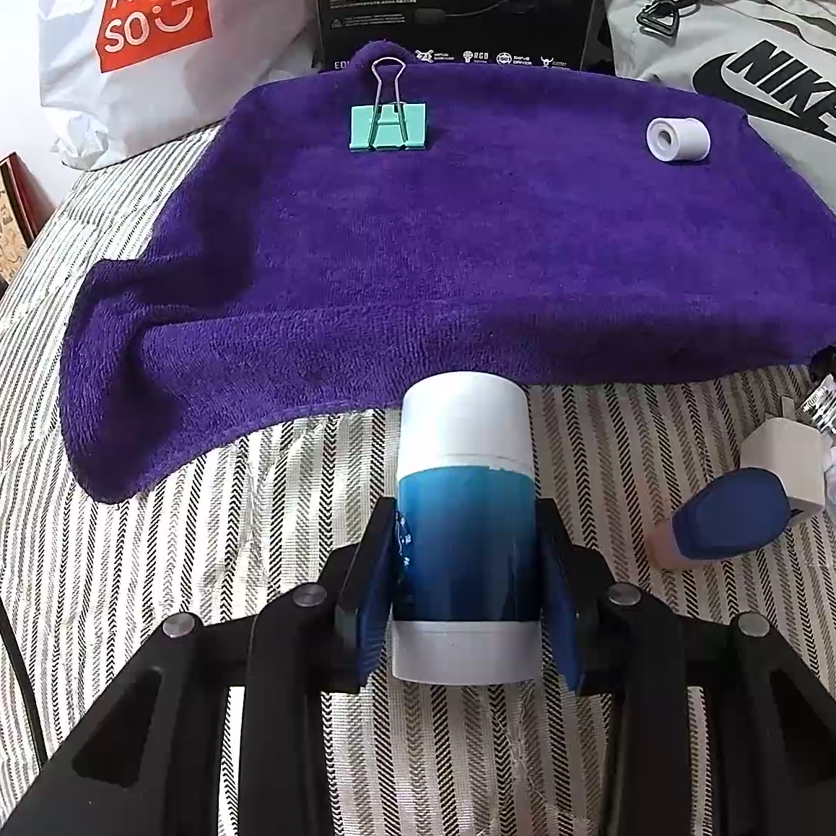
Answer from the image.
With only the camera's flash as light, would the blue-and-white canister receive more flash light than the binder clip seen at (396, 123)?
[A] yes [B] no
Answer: [A] yes
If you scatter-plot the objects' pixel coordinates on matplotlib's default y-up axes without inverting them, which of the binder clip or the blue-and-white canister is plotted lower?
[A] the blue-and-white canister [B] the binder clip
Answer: [B] the binder clip
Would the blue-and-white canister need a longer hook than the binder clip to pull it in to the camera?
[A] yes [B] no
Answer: [B] no
